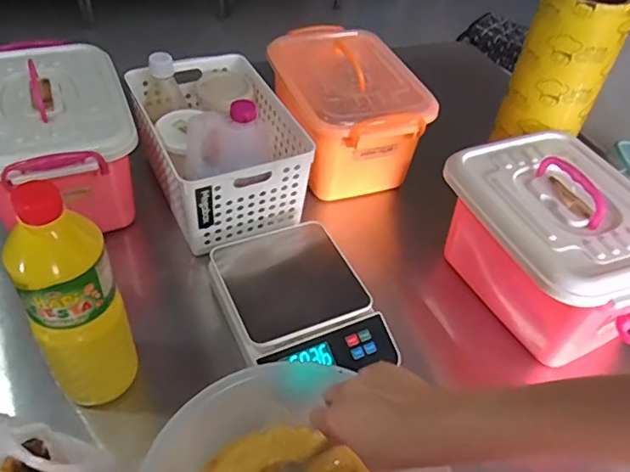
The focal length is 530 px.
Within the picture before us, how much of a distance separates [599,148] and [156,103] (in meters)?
0.791

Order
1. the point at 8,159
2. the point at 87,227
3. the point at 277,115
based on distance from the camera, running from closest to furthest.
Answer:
the point at 87,227 < the point at 8,159 < the point at 277,115

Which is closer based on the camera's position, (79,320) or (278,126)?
(79,320)

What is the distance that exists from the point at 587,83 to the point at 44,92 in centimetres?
67.1

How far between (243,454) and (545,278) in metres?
0.332

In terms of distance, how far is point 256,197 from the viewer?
674mm

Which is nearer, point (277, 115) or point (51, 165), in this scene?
point (51, 165)

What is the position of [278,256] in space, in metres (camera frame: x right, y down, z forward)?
(-0.048, 0.028, 0.710)

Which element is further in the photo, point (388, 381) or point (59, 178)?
point (59, 178)

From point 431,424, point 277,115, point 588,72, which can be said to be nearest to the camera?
point 431,424

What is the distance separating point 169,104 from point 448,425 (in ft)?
2.009

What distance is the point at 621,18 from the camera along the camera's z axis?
600 mm

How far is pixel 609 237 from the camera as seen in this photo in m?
0.550

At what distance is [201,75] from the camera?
0.792m

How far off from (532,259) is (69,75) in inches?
24.10

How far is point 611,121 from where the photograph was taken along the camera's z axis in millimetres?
1024

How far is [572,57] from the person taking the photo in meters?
0.633

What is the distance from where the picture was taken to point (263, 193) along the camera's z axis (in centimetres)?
67.4

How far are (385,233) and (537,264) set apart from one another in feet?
1.153

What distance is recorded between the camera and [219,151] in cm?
63.0

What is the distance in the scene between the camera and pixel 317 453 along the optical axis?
493 mm

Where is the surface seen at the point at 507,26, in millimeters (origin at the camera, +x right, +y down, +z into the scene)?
(444, -483, 1227)

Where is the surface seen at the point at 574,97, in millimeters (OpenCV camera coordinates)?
(329, -176, 674)
